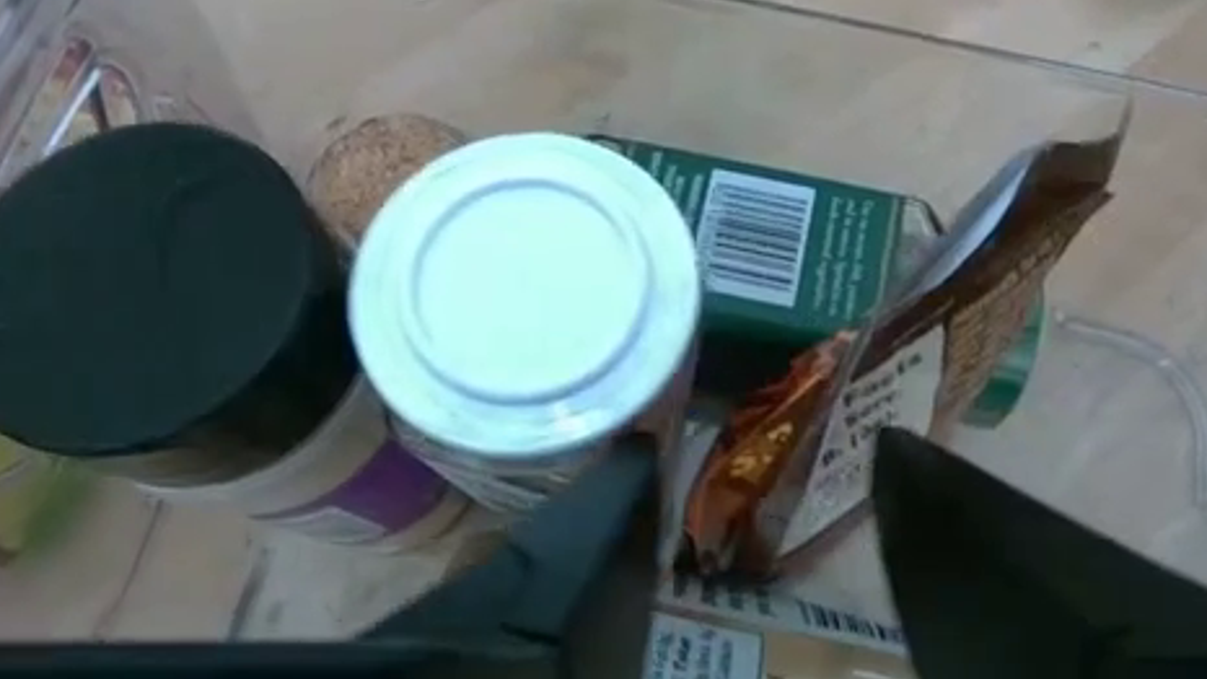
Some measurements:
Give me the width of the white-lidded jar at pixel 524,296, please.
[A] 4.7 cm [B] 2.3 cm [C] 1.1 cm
A
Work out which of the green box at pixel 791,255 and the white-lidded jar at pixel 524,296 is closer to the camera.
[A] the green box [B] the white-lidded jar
B
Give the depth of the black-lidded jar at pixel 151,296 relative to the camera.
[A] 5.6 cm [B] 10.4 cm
B
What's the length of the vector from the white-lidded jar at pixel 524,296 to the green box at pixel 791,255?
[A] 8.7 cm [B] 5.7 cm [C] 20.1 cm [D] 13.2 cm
A
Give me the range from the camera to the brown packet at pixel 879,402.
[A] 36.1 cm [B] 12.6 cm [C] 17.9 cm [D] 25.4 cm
B
